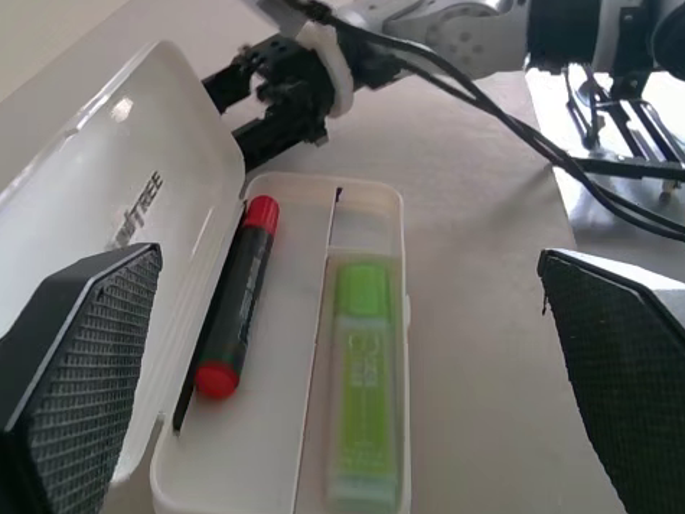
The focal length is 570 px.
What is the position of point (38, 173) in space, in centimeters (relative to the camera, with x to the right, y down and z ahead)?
(-10.4, -2.8, 18.8)

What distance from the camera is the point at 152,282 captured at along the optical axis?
0.10 metres

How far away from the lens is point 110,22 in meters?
0.53

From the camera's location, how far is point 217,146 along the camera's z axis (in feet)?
0.99

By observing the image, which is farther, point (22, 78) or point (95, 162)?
point (22, 78)

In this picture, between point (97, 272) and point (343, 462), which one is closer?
point (97, 272)

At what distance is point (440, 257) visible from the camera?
31.2 centimetres

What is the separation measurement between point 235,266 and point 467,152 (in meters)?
0.20

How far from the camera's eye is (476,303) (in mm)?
287

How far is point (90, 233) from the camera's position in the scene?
21.1 centimetres

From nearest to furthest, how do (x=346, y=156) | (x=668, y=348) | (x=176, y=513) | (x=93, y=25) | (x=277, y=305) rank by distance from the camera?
1. (x=668, y=348)
2. (x=176, y=513)
3. (x=277, y=305)
4. (x=346, y=156)
5. (x=93, y=25)

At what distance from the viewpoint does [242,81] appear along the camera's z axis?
350 mm

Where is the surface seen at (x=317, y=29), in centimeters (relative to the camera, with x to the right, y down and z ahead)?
(-1.4, -12.9, 31.5)

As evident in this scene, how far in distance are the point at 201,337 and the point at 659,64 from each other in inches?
11.05

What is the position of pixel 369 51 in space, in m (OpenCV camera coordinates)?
(0.016, -0.122, 0.332)

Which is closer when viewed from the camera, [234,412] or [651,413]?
[651,413]

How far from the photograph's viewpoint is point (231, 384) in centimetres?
23.0

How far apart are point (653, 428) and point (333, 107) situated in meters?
0.29

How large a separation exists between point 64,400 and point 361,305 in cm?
20.9

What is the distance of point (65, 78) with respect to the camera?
43.4cm

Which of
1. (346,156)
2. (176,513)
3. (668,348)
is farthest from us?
(346,156)

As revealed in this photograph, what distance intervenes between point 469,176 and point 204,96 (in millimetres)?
180
